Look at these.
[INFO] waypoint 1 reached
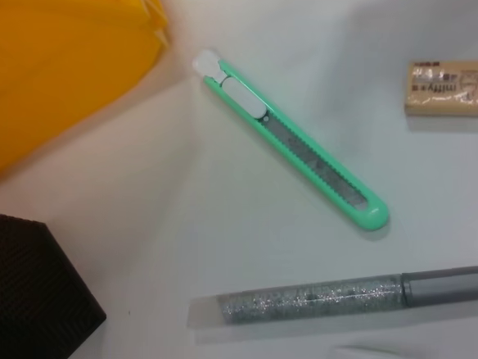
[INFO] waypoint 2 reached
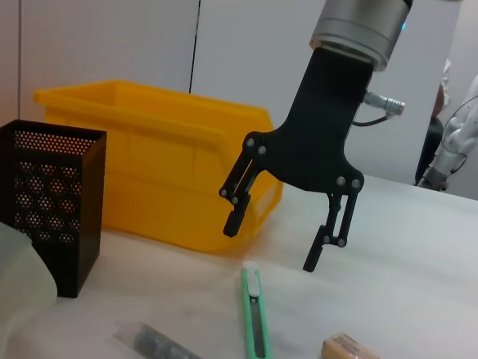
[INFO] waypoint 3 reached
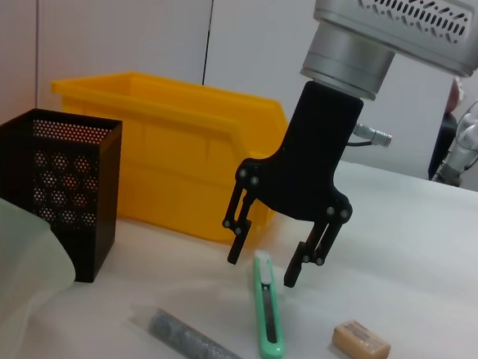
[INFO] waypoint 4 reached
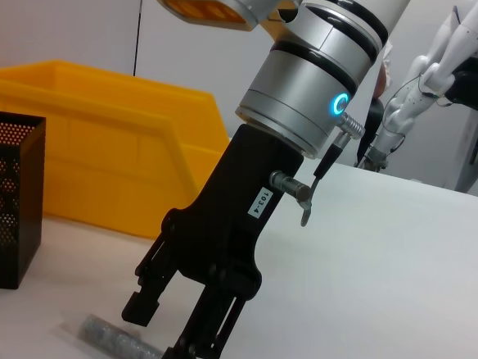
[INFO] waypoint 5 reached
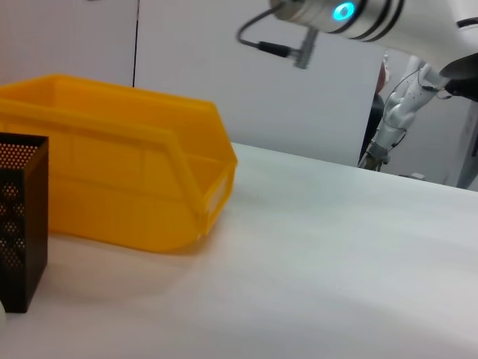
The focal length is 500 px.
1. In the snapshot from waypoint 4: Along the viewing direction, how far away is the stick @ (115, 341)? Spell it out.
Thirty-one centimetres.
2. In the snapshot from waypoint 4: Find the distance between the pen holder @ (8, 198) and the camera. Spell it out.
Thirty-three centimetres.
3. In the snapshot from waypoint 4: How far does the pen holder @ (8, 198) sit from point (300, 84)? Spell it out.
Twenty-one centimetres.
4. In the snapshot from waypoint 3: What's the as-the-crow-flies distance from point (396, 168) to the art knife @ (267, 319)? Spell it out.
Fifty-six centimetres.
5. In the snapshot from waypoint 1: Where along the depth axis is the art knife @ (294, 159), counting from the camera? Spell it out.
Twenty-four centimetres.
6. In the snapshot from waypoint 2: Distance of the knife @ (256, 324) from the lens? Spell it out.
Thirty-six centimetres.
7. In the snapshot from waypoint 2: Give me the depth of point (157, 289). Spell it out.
Thirty-nine centimetres.
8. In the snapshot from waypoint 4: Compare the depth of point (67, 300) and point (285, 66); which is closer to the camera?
Point (285, 66).
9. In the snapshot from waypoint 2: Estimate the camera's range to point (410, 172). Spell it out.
Eighty-three centimetres.
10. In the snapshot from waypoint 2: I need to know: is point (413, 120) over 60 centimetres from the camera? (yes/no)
Yes.
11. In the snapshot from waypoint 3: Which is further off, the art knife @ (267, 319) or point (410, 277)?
Point (410, 277).
